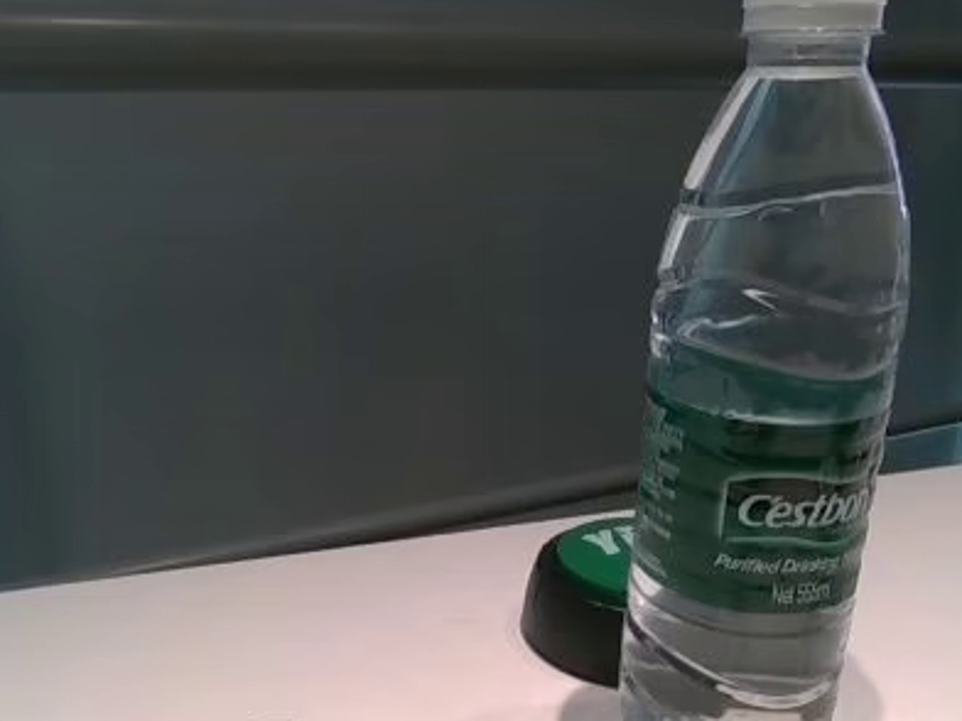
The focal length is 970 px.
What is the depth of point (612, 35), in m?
0.648
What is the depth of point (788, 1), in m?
0.214
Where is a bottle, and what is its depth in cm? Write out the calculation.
Location: (779, 305)
Opposite edges: (651, 345), (893, 385)
Size in the image = √((893 − 651)² + (385 − 345)²) = 245 px
Actual size ≈ 6.0 cm
Distance from the camera = focal length × actual size ÷ size in the image = 970 × 6.0 ÷ 245 = 23.8 cm
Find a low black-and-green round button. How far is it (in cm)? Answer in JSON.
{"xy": [573, 616], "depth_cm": 33.9}
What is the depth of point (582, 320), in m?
0.947
